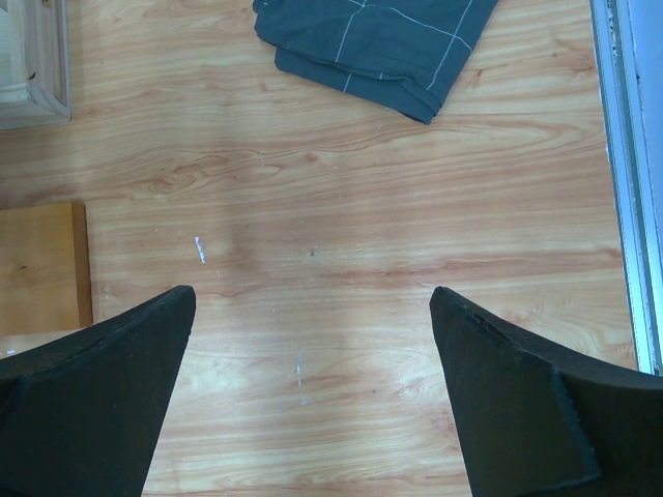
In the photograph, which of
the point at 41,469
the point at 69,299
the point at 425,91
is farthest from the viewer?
the point at 69,299

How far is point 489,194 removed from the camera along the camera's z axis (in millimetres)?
359

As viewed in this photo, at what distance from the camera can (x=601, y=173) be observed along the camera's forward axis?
35.0 centimetres

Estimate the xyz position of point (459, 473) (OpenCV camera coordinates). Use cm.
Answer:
(11.5, 20.1, 35.1)

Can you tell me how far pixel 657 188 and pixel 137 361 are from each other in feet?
1.440

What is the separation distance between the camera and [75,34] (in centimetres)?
40.5

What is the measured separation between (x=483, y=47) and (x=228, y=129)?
0.248 metres

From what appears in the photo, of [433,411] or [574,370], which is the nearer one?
[574,370]

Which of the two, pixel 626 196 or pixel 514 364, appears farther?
pixel 626 196

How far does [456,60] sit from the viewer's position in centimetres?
34.6

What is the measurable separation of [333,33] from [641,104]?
11.67 inches

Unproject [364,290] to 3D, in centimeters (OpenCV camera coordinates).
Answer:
(3.2, 4.0, 36.6)

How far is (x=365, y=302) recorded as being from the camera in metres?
0.366

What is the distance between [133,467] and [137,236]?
0.321 metres

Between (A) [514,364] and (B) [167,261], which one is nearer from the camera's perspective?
(A) [514,364]

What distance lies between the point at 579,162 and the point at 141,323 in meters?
0.377

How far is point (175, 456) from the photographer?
1.236 feet

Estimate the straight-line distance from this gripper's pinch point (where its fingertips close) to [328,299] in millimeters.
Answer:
222

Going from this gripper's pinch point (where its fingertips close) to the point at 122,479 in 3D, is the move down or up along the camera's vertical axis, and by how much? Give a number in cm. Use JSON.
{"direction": "down", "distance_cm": 4.0}

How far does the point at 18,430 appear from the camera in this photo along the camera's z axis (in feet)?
0.220

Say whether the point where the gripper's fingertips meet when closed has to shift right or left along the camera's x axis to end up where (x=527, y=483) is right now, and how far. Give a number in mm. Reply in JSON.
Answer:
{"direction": "right", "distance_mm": 47}

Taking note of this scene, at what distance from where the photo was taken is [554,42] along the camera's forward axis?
0.358m

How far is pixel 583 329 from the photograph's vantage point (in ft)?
1.135

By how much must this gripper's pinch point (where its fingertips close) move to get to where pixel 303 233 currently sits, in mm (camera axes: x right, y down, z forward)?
(-17, -31, 225)

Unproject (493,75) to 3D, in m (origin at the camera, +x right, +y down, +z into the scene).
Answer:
(0.150, -0.155, 0.362)

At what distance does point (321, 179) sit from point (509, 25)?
0.220 m

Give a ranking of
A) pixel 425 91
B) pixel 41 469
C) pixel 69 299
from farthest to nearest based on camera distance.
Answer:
pixel 69 299
pixel 425 91
pixel 41 469
